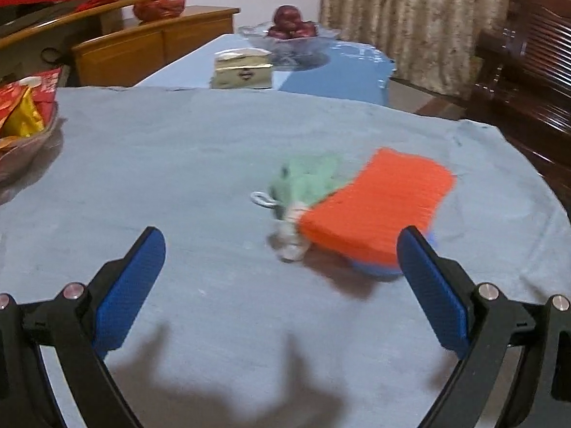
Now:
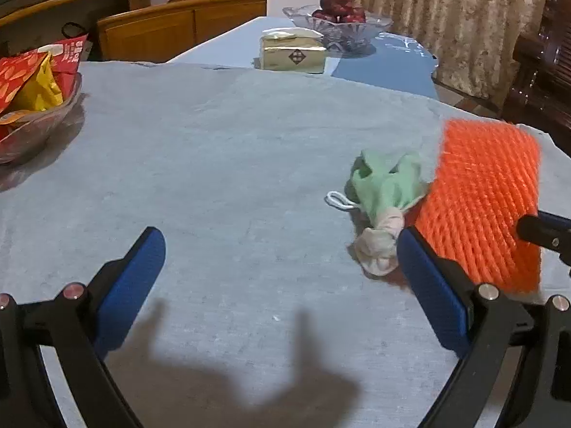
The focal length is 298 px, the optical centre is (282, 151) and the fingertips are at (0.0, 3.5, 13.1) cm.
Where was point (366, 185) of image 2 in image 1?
[281, 185]
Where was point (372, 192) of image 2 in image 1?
[285, 189]
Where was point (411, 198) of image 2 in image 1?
[321, 193]
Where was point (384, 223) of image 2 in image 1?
[288, 215]
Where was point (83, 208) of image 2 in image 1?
[61, 216]
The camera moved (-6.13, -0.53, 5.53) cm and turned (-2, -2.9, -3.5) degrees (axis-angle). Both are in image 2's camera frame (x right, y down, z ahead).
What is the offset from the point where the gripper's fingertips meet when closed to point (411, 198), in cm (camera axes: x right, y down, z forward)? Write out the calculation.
In image 1: (321, 193)
Lens distortion: too large to triangulate
Depth ≈ 22.9 cm
Right of the camera ≈ 10.7 cm
Down from the camera ≈ 3.9 cm
From the fingertips = (right, down, depth) − fingertips = (10.7, 3.9, 22.9) − (0.0, 3.5, 13.1) = (10.7, 0.4, 9.8) cm
Between the fingers? no
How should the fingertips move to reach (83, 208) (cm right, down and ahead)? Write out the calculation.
In image 1: (61, 216)
Lens distortion: too large to triangulate
Depth ≈ 24.6 cm
Right of the camera ≈ -19.8 cm
Down from the camera ≈ 5.8 cm
From the fingertips = (right, down, depth) − fingertips = (-19.8, 5.8, 24.6) − (0.0, 3.5, 13.1) = (-19.8, 2.3, 11.5) cm
Between the fingers? no
